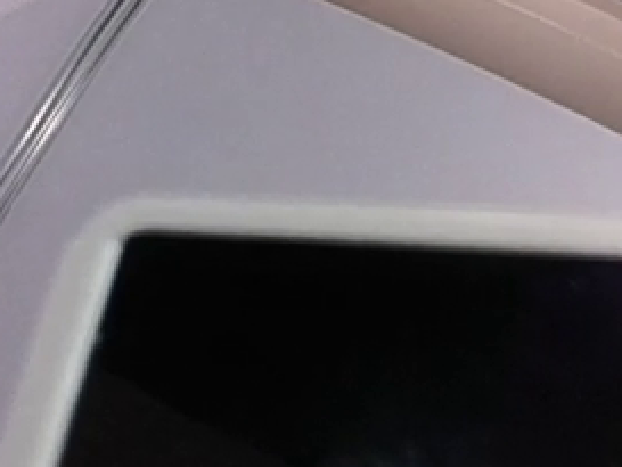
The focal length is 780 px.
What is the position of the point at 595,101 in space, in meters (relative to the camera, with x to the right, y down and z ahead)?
(0.933, -0.442, 2.421)

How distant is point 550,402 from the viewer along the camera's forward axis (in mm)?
83

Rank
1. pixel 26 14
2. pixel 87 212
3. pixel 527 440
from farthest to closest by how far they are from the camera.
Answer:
pixel 87 212
pixel 26 14
pixel 527 440

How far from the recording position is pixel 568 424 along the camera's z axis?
0.081 m

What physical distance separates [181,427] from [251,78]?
873 millimetres

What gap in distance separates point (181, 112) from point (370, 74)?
0.232 metres

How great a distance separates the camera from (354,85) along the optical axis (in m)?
0.906

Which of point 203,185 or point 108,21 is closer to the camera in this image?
point 203,185

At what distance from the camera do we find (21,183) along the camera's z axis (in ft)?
3.070

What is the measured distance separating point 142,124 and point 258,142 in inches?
5.96

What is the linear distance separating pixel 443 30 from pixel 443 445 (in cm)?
260.7

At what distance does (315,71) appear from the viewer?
0.920 meters

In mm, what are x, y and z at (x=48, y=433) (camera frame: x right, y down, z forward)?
(-31, 23, 85)

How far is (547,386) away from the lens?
8.5 centimetres

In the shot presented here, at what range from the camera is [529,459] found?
0.079m

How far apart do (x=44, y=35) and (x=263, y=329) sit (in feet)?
2.916

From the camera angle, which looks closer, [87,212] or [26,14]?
[26,14]

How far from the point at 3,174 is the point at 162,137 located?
0.690 ft

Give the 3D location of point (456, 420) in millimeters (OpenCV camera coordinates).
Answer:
(16, 20, 83)

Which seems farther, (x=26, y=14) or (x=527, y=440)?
(x=26, y=14)

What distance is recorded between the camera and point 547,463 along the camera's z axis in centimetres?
7.9

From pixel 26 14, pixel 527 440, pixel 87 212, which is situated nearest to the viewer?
pixel 527 440

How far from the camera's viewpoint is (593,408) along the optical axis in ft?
0.270
